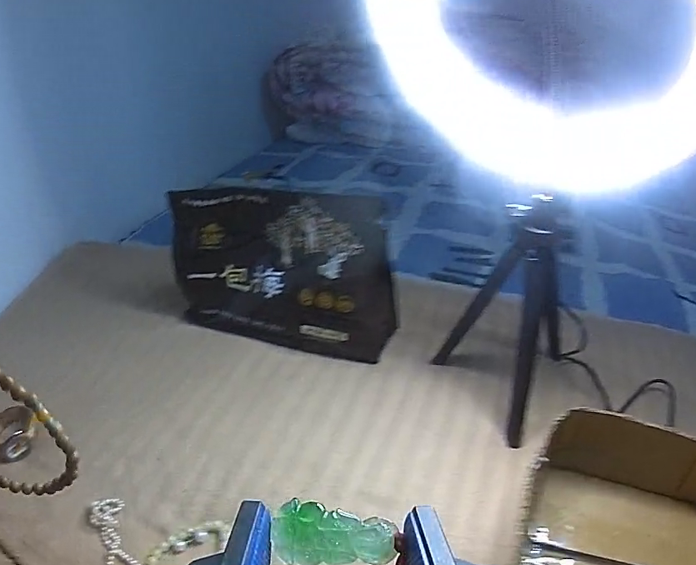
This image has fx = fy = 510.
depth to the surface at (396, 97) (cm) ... 111
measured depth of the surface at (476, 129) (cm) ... 36
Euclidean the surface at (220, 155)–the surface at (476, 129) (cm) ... 84
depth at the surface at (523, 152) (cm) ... 35
